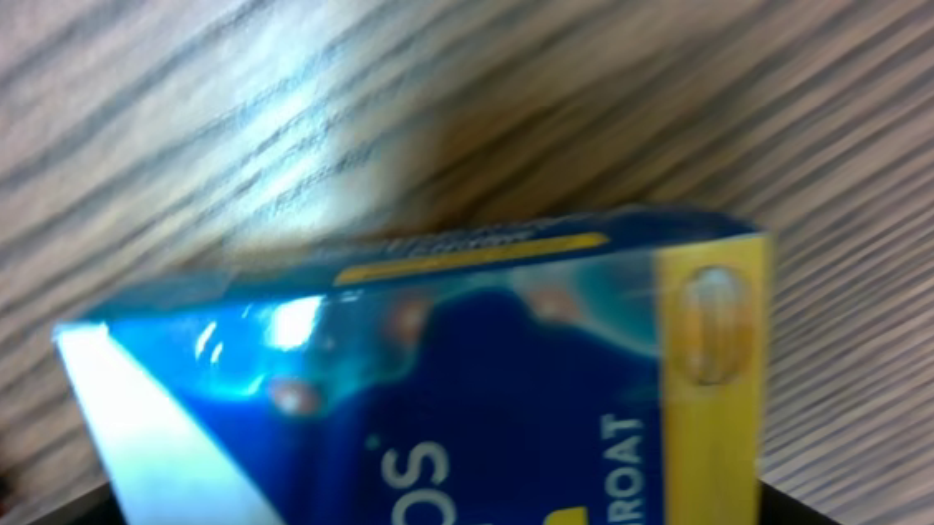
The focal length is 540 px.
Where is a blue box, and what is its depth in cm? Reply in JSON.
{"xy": [439, 414], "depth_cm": 6.2}
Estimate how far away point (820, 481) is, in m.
0.100
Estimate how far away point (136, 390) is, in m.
0.062
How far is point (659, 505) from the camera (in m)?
0.065
